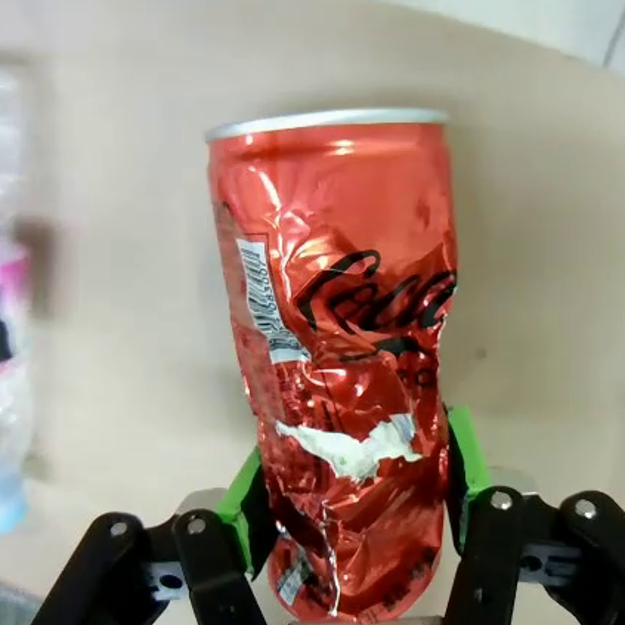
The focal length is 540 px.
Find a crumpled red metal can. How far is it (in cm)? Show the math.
Pixel: (345, 356)
Opposite edges: (242, 378), (438, 358)
Size in pixels = √((438 - 242)² + (378 - 358)²) = 197 px
True size ≈ 4.1 cm
Depth = focal length × true size / size in pixels = 540 × 4.1 / 197 = 11.2 cm
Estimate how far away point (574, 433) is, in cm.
17.5
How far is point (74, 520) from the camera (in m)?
0.208
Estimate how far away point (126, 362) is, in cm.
17.6
